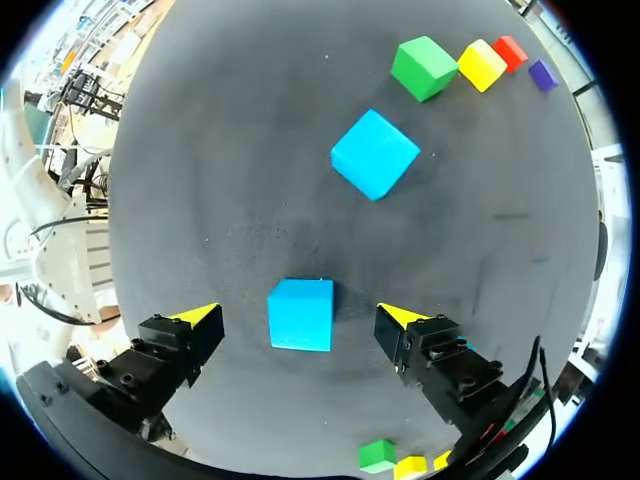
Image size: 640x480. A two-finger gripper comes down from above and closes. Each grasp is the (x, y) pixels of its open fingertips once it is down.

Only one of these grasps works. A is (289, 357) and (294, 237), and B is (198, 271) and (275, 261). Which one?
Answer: A

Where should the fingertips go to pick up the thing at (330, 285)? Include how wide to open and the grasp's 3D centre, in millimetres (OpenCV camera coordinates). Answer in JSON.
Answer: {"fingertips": [[263, 302], [354, 306]], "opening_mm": 52, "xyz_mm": [0, 40, 113]}

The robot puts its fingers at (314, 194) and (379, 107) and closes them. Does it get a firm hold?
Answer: Yes

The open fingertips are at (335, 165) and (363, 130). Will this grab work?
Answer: No

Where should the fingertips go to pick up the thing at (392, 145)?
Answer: [[333, 132], [406, 197]]

